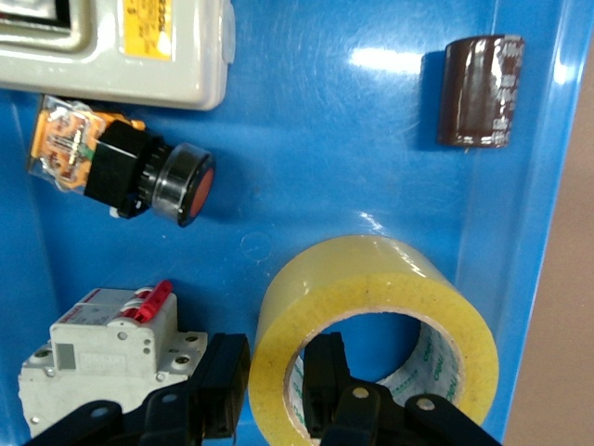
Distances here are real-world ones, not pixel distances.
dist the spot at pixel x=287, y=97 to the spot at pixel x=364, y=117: 3.7 cm.
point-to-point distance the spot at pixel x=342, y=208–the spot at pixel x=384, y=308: 6.0 cm.
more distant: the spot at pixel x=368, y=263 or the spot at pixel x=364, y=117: The spot at pixel x=364, y=117.
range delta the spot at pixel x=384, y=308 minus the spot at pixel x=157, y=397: 3.3 cm.
